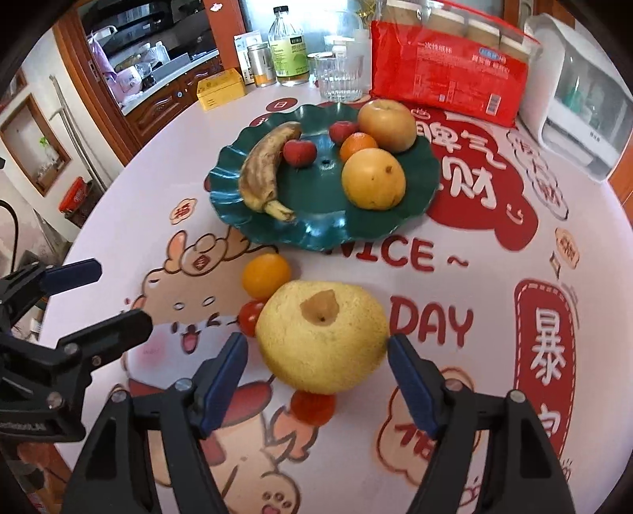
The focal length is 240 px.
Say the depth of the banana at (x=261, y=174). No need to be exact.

20 cm

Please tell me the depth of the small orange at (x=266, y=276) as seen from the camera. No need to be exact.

16 cm

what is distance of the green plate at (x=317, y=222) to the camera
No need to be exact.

20 cm

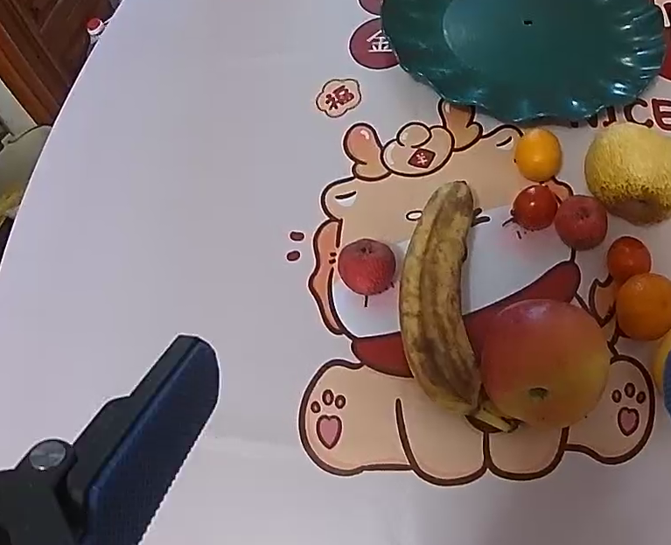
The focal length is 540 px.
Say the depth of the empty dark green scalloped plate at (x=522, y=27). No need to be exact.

39 cm

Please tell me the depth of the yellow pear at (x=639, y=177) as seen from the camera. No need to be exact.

27 cm

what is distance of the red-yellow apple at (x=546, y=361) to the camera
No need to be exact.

25 cm

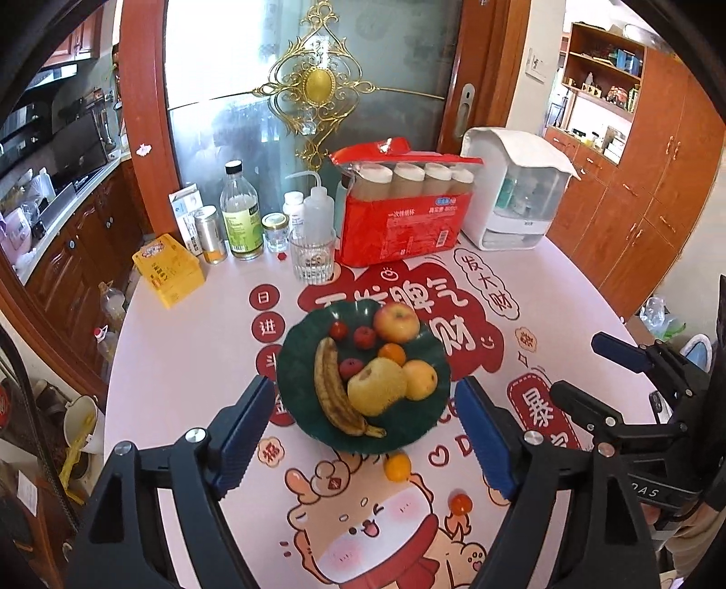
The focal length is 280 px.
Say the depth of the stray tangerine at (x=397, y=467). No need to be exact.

28 cm

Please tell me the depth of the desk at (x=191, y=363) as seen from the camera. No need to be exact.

37 cm

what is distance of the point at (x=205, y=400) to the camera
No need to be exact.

33 cm

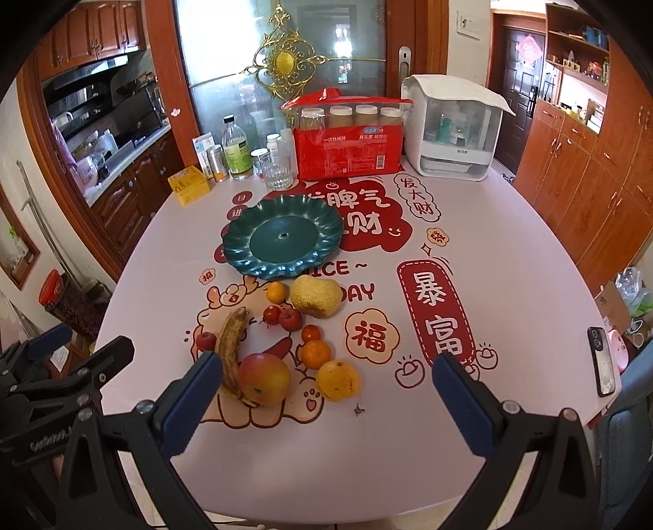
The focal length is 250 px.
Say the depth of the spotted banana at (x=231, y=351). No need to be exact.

32 cm

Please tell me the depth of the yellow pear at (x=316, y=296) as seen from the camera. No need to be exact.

33 cm

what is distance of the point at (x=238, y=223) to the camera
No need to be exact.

50 cm

